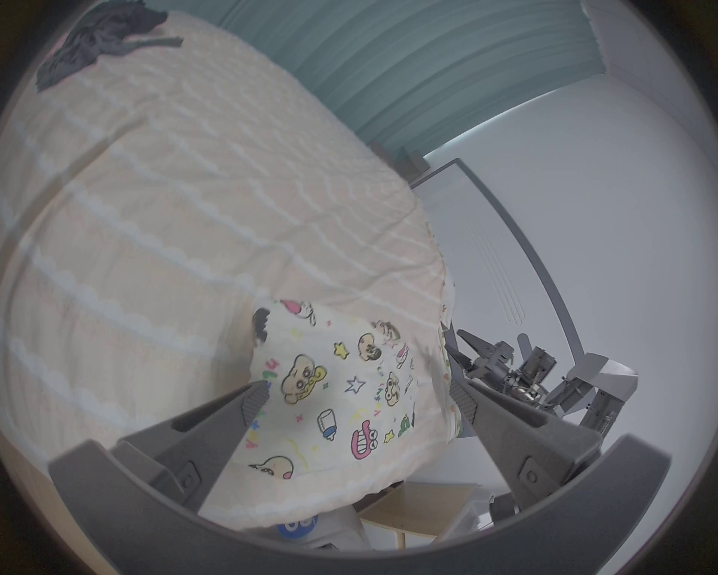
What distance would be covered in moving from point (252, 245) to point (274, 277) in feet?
0.170

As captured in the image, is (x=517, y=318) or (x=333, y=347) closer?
(x=333, y=347)

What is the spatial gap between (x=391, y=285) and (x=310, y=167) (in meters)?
0.340

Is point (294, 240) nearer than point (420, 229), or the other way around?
point (294, 240)

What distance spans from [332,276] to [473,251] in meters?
0.747

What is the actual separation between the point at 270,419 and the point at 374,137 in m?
1.741

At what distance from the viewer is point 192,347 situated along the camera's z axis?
0.137 metres

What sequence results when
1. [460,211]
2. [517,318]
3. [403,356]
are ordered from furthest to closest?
1. [460,211]
2. [517,318]
3. [403,356]

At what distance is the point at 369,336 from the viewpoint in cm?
27.3

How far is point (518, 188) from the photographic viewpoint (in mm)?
734

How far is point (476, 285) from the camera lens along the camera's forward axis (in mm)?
729

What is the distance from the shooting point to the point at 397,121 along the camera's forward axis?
1.168m

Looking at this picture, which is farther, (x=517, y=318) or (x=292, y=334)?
(x=517, y=318)

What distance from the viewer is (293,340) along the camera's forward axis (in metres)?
0.173

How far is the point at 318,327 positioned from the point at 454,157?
5.000 feet

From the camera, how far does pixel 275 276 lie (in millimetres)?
238

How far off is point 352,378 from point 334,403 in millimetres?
39

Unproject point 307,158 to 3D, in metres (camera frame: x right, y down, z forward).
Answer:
(-0.127, -0.320, 0.418)

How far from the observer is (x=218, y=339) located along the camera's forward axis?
159 mm

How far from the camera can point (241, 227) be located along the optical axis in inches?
8.78

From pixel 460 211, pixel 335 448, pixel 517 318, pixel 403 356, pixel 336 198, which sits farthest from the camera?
pixel 460 211

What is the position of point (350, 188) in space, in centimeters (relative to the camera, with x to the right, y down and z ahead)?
(-2.3, -27.7, 50.5)

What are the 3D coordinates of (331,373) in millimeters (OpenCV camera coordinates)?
(-28, 90, 193)
